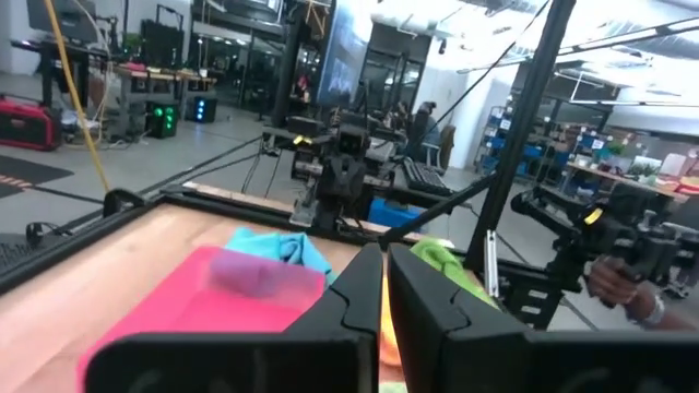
What distance separates the point at column 40, row 109 from the camera?
A: 0.64 m B: 6.68 m C: 3.05 m D: 1.40 m
C

Which sits in front relative to the camera, the point at column 127, row 268 or the point at column 426, row 94?
A: the point at column 426, row 94 B: the point at column 127, row 268
B

If you measured from the camera, would the point at column 66, row 190 or the point at column 200, row 253 be closer?
A: the point at column 200, row 253 B: the point at column 66, row 190
A

For the point at column 588, row 115 and the point at column 178, row 186, whose distance to the camera is larger?
A: the point at column 178, row 186 B: the point at column 588, row 115
B

What's the straight distance from the point at column 178, row 186 over to the point at column 426, row 94?
A: 4.48 m B: 2.24 m
A

